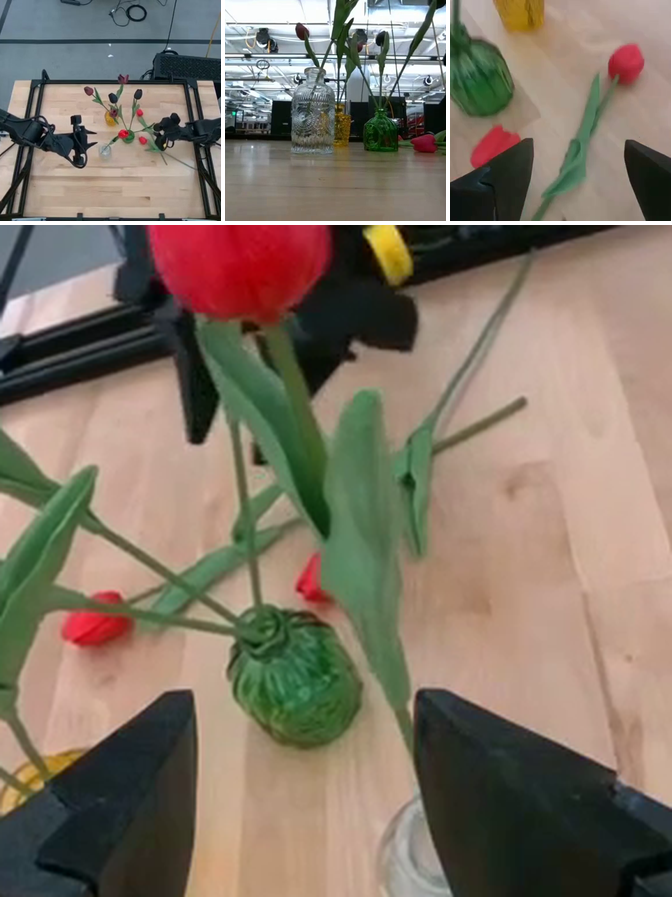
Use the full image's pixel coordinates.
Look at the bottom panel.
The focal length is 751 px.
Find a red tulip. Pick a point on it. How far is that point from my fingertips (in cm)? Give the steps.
Where the fingertips would meet: at (304, 738), depth ≈ 11.0 cm
Red tulip: at (239, 239), depth ≈ 14.3 cm
Forward = object depth − fingertip depth = 14.3 − 11.0 = 3.3 cm
Right of the fingertips ≈ -0.9 cm
Down from the fingertips ≈ -9.0 cm
Total distance = √(forward² + right² + down²) = √(3.3² + (-0.9)² + (-9.0)²) = 9.6 cm
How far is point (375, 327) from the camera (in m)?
0.361
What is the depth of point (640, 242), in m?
0.523
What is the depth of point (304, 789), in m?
0.404
